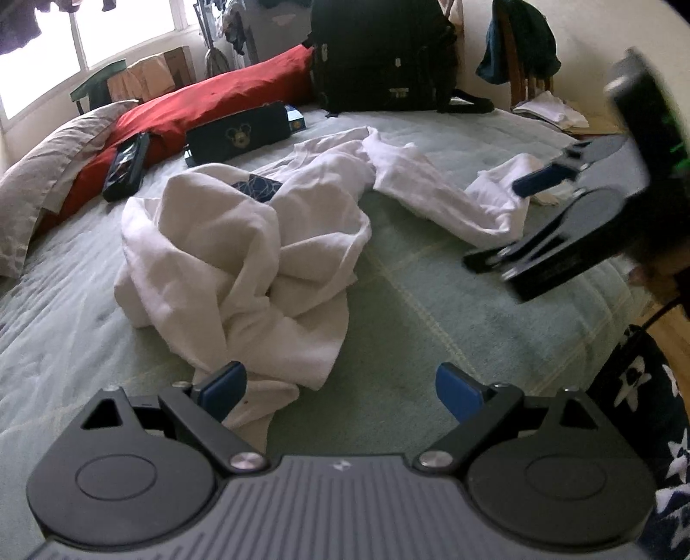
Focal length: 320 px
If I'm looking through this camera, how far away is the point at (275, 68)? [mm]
Approx. 752 millimetres.

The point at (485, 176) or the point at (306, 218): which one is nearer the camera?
The point at (306, 218).

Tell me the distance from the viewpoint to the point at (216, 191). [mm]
Approx. 185 millimetres.

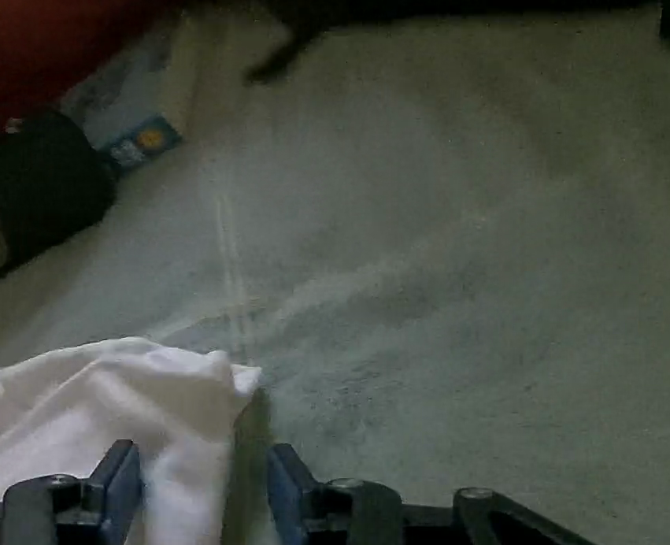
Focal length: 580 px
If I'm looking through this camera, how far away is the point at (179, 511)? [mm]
Approx. 153 millimetres.

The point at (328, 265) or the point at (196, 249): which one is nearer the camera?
The point at (328, 265).

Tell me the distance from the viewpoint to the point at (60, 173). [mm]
Approx. 327 millimetres.

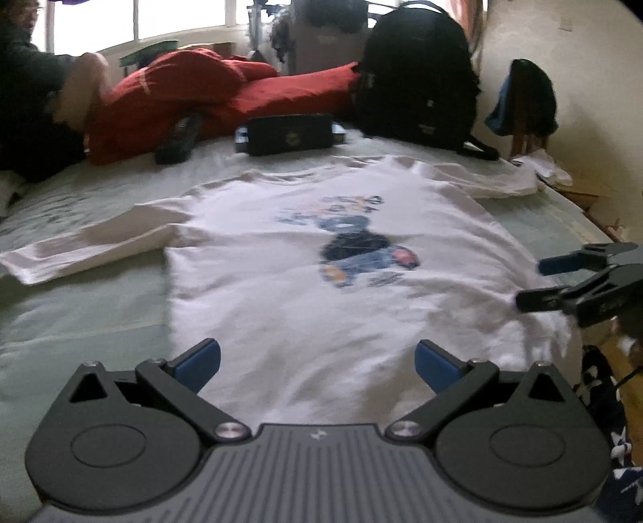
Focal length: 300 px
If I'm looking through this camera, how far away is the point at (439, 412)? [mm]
Approx. 65 millimetres.

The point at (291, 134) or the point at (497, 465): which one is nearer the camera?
The point at (497, 465).

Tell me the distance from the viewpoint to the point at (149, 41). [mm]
Approx. 1497 millimetres.

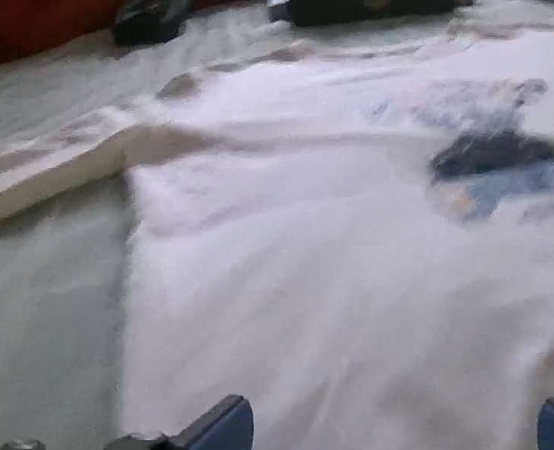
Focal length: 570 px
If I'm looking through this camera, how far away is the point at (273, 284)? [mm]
Approx. 230 millimetres.

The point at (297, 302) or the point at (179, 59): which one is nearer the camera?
The point at (297, 302).

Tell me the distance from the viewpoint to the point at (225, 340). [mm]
Approx. 206 millimetres.

